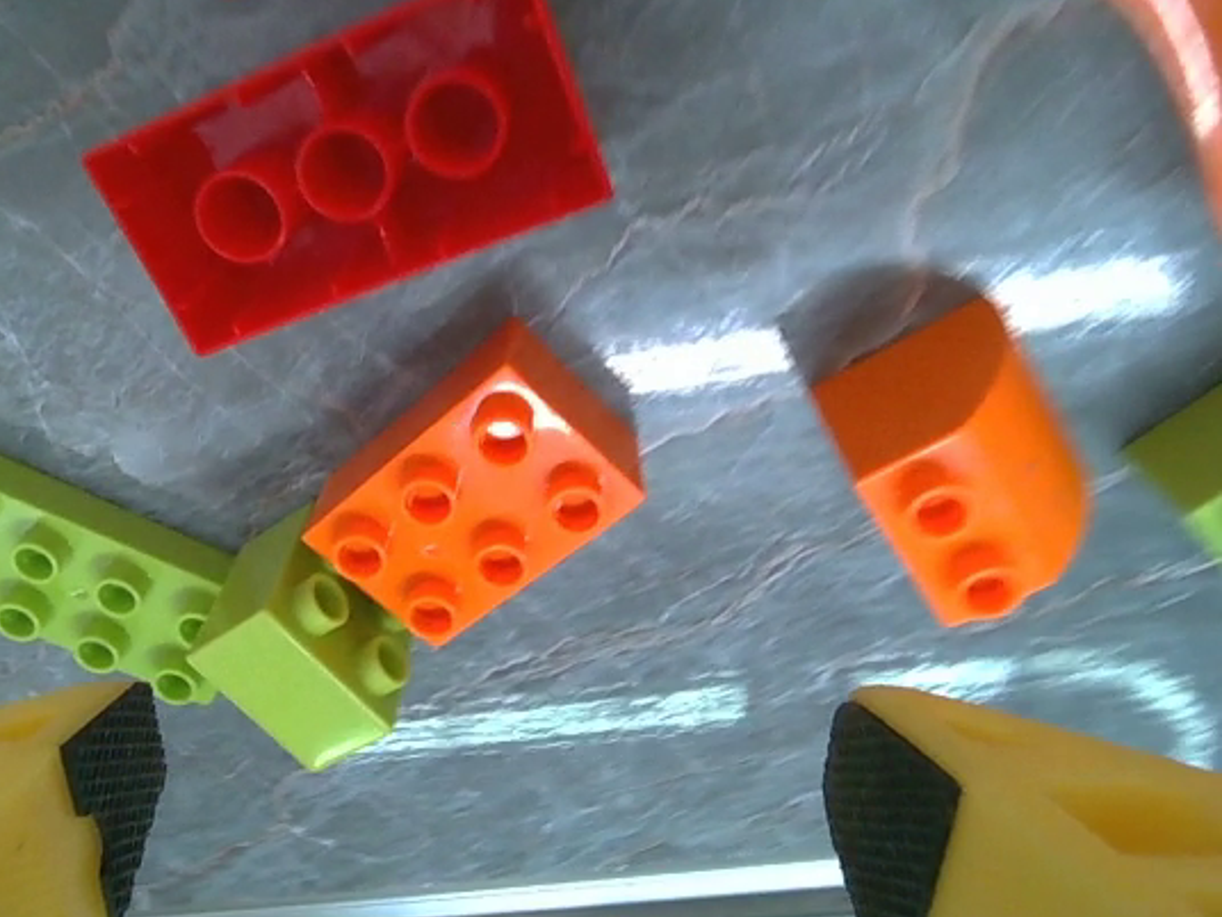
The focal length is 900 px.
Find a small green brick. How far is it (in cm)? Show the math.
Position in the image: (304, 642)
Endpoints: (234, 566), (375, 740)
Apparent size = √((375 - 234)² + (740 - 566)²) = 224 px
Real size ≈ 3.9 cm
Distance from the camera = focal length · real size / apparent size = 900 · 3.9 / 224 = 15.7 cm
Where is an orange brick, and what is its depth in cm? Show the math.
Position in the image: (477, 487)
Endpoints: (366, 592), (596, 393)
Apparent size = √((596 - 366)² + (592 - 393)²) = 304 px
Real size ≈ 5.1 cm
Distance from the camera = focal length · real size / apparent size = 900 · 5.1 / 304 = 15.1 cm
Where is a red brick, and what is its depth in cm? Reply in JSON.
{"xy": [345, 151], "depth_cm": 12.0}
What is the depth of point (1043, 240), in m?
0.13
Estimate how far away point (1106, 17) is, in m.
0.12
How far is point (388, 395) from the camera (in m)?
0.16
